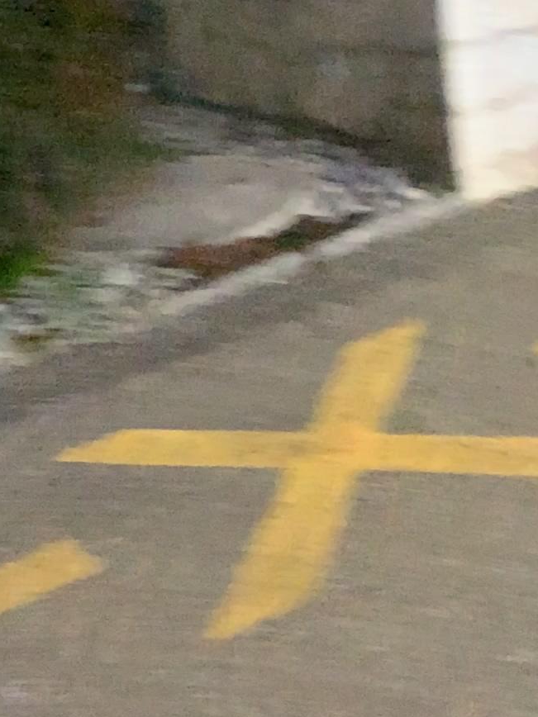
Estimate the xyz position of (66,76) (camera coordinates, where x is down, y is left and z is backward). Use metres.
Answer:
(-0.97, 0.70, -4.41)

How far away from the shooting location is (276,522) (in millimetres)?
2456

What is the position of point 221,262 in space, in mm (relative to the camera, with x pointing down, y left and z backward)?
(-283, 141, -3850)

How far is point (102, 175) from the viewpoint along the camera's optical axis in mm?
4237

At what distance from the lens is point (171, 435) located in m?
2.81

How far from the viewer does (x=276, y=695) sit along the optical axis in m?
2.22

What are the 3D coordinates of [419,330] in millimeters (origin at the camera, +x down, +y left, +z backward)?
(-71, -369, -3266)

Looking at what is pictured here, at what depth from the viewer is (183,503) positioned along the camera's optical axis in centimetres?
279

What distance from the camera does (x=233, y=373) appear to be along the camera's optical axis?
329 centimetres

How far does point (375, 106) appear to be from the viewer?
4.24m

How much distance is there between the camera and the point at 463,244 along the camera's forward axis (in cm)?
378

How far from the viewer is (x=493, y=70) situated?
4.01 metres
